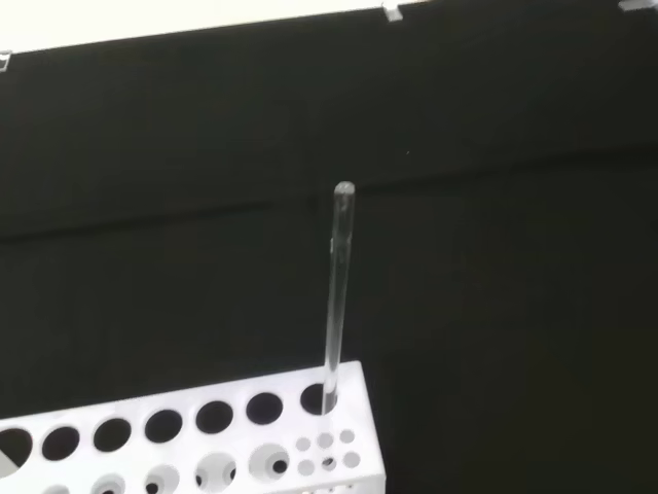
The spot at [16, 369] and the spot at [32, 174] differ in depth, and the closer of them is the spot at [16, 369].
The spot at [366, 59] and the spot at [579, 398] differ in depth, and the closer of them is the spot at [579, 398].
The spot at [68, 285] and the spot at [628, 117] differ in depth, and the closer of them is the spot at [68, 285].
